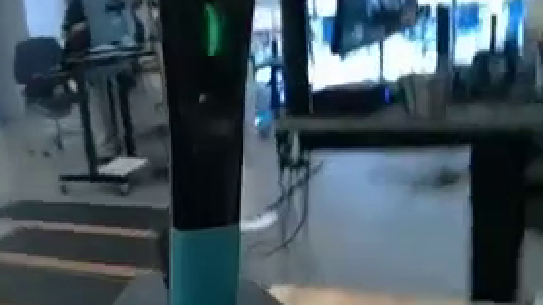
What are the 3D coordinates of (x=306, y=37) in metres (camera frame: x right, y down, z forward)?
(0.058, -0.216, 1.258)

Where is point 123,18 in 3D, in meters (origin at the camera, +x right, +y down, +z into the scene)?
(-0.972, -0.880, 4.109)

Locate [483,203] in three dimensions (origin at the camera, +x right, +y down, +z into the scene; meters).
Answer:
(0.353, 0.090, 1.167)

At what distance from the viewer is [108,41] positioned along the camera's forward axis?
399.5 centimetres

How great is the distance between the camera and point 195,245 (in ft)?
0.284

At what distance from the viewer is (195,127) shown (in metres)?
0.083

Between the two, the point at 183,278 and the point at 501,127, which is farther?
the point at 501,127

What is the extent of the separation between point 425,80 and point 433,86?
16 mm

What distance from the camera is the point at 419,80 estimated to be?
1.172m

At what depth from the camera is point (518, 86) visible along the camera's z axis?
1.228 metres

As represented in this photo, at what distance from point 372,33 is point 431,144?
0.244 m

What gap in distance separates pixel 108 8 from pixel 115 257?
5.678ft

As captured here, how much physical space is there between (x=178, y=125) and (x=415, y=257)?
2.960 m

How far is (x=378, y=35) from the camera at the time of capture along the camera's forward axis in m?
1.270

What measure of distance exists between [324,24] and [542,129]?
408 mm

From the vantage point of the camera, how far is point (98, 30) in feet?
12.863

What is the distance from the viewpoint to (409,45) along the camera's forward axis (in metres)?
1.275

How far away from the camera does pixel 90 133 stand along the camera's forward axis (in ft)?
14.447

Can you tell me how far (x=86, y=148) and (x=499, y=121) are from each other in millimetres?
3677

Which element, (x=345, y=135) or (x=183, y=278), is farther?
(x=345, y=135)
